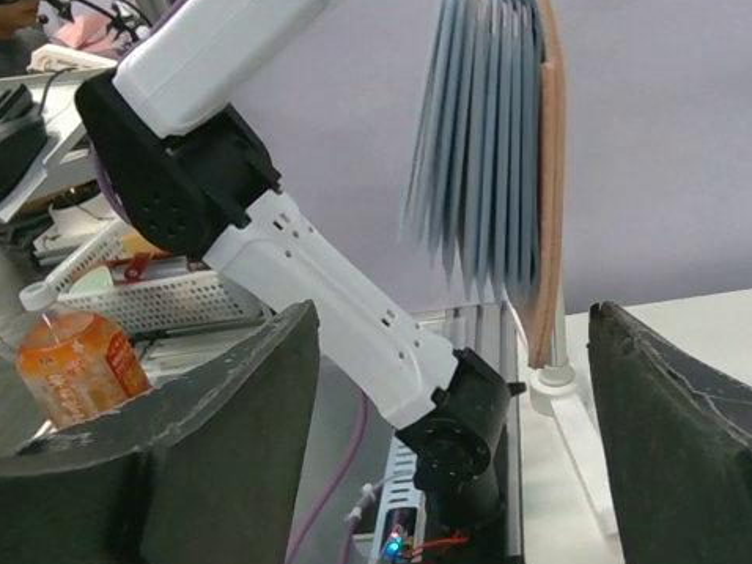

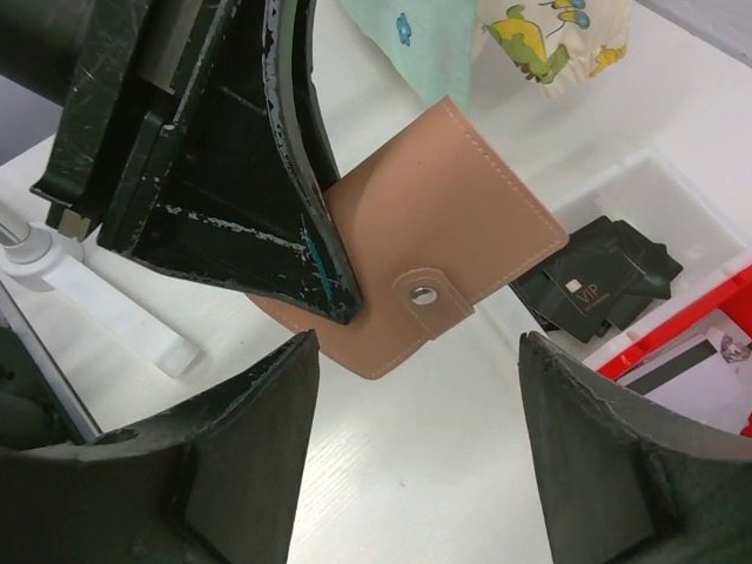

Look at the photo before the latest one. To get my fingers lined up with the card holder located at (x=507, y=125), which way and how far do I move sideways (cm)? 1.0 to the right
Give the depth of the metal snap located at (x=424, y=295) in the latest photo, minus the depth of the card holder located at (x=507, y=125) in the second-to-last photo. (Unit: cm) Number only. 7.3
